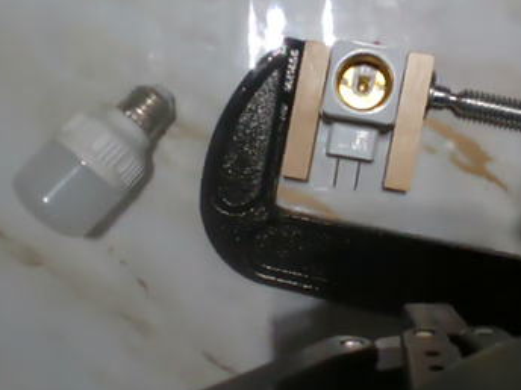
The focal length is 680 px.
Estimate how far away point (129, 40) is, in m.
0.392
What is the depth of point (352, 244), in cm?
38.4
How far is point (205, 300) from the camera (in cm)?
39.6
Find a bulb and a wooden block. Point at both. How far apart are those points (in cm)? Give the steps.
Bulb: pixel (87, 168), depth ≈ 33.9 cm
Wooden block: pixel (414, 99), depth ≈ 36.9 cm
Gap across the image ≈ 17.0 cm
Depth gap = 36.9 - 33.9 = 3.0 cm
Straight-line distance = √(gap across the image² + depth gap²) = √(17.0² + 3.0²) = 17.3 cm
